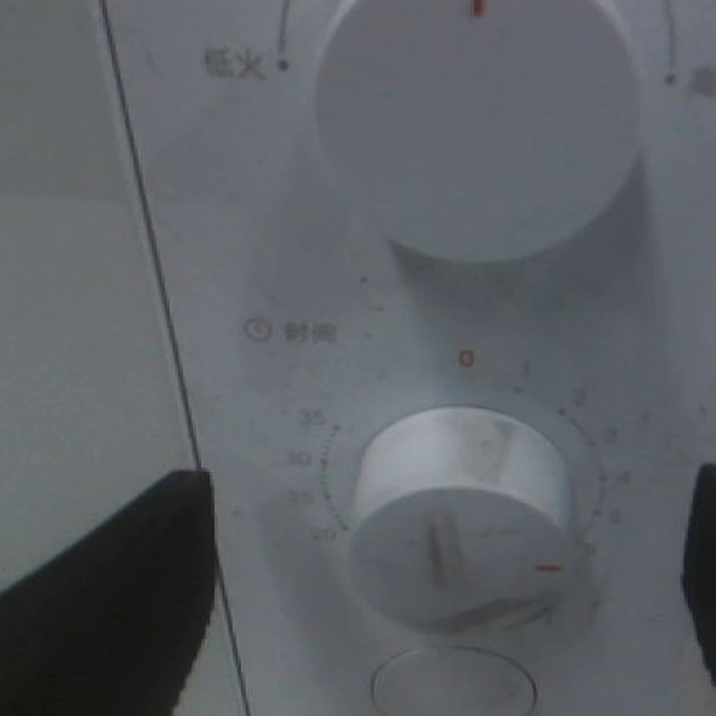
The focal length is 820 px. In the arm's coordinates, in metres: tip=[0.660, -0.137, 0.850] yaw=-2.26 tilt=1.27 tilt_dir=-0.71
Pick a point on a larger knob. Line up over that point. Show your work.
Larger knob: pixel (480, 106)
Spot straight below the gripper: (450, 553)
Error right in the image ≈ -0.001 m
Error up in the image ≈ 0.009 m
Image right, in the arm's axes = (cos(yaw), sin(yaw)) = (cos(-2.26), sin(-2.26)) = (-0.636, -0.772)
Image up, in the arm's axes = (-sin(yaw), cos(yaw)) = (0.772, -0.636)
Move = error right × image right + error up × image up = -0.001 × (-0.636, -0.772) + 0.009 × (0.772, -0.636) = (0.008, -0.005) m
Goal = tip + move = (0.660, -0.137) + (0.008, -0.005) = (0.668, -0.142) m
Distance to move = √(0.008² + (-0.005)²) = 0.009 m
Already lined up (within 0.02 m)? 0.009 < 0.02, so yes
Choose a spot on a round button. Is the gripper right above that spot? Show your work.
Round button: pixel (452, 690)
Spot straight below the gripper: (450, 553)
Error right in the image ≈ 0.006 m
Error up in the image ≈ 0.015 m (as if seen from straight overhead; perspective puts the point's pixel below the landing spot)
Image right, in the arm's axes = (cos(yaw), sin(yaw)) = (cos(-2.26), sin(-2.26)) = (-0.636, -0.772)
Image up, in the arm's axes = (-sin(yaw), cos(yaw)) = (0.772, -0.636)
Move = error right × image right + error up × image up = 0.006 × (-0.636, -0.772) + 0.015 × (0.772, -0.636) = (0.008, -0.014) m
Goal = tip + move = (0.660, -0.137) + (0.008, -0.014) = (0.668, -0.151) m
Distance to move = √(0.008² + (-0.014)²) = 0.016 m
Lined up (within 0.02 m)? 0.016 < 0.02, so yes
